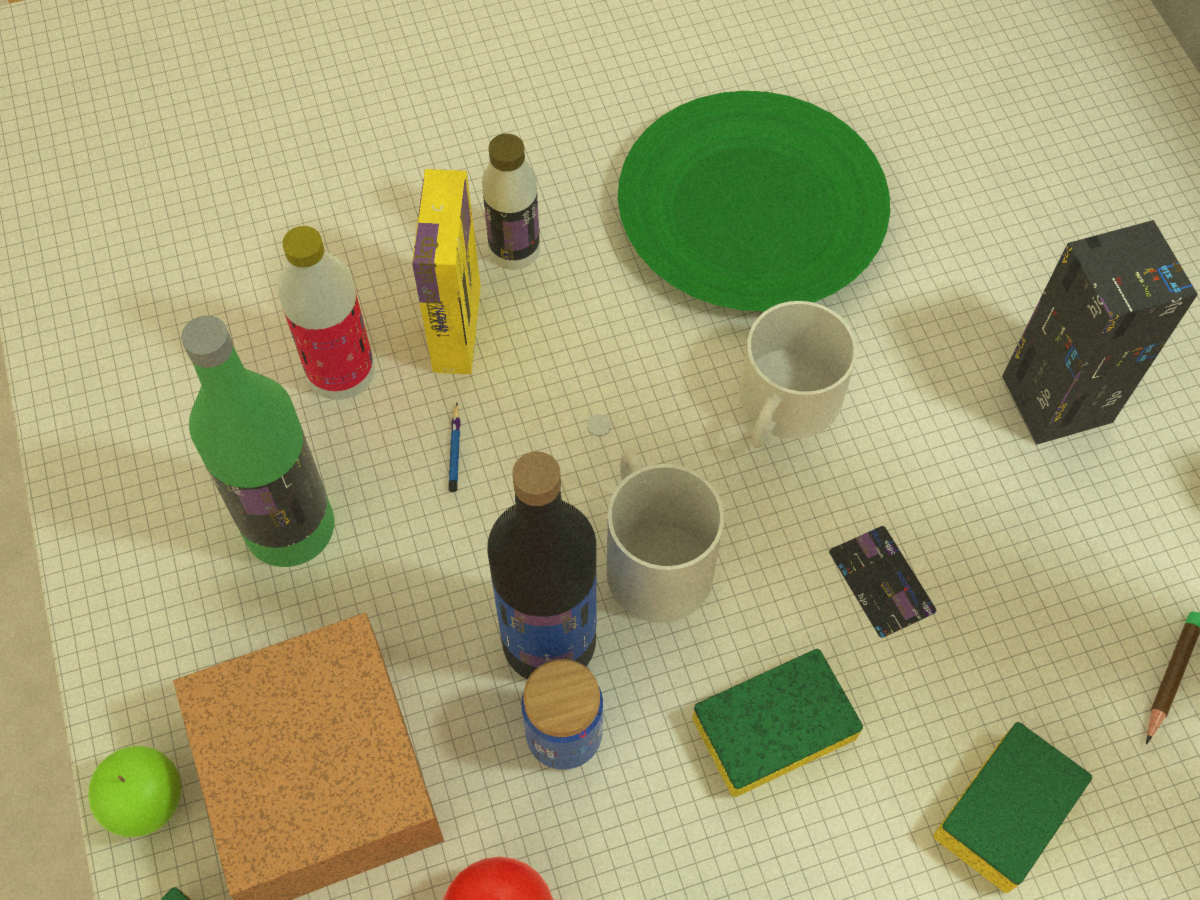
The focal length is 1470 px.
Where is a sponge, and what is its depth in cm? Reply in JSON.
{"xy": [776, 722], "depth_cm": 111.9}
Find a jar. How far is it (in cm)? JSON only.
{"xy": [562, 714], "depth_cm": 105.2}
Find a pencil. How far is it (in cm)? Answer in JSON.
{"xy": [454, 451], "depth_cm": 125.2}
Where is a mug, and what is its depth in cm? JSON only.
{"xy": [662, 534], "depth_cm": 122.0}
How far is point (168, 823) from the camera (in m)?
1.113
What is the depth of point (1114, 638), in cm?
118.4
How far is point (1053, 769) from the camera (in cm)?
109.6
